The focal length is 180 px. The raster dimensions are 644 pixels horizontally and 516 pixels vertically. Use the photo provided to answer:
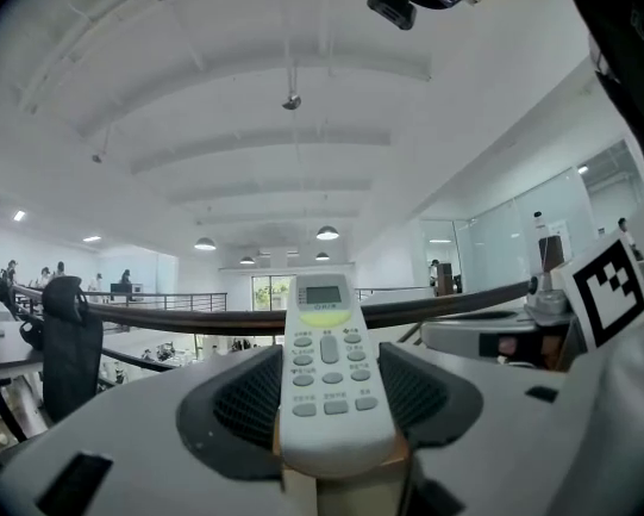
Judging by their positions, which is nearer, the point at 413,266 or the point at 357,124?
the point at 357,124

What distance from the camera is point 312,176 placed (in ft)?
13.503

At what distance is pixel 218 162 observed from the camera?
127.51 inches

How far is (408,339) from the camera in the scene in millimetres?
2029

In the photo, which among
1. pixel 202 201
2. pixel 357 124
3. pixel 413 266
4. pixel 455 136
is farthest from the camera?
pixel 202 201

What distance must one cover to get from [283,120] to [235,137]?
97.7 cm

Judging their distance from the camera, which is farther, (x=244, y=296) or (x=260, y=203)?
(x=244, y=296)

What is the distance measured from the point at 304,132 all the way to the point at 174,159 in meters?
2.642

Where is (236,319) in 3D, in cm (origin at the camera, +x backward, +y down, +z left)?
(-54.9, 20.6, 28.5)

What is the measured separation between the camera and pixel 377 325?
1.876 ft

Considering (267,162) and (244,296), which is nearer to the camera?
(267,162)

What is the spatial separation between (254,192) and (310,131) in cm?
219.7

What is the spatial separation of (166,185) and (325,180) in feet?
13.156

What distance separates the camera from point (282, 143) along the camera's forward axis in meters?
2.905

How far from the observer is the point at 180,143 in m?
2.530

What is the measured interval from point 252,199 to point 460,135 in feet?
15.203

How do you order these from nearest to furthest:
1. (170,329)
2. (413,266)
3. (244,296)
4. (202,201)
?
(170,329) < (413,266) < (202,201) < (244,296)

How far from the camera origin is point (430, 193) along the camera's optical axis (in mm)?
2132

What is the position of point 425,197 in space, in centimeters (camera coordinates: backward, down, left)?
(-226.3, -86.9, -147.1)

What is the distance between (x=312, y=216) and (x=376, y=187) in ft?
7.285

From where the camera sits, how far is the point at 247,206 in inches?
193.23

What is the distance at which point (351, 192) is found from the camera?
183.81 inches

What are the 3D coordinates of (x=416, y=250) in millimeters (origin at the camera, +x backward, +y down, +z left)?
(-3280, -141, -1852)
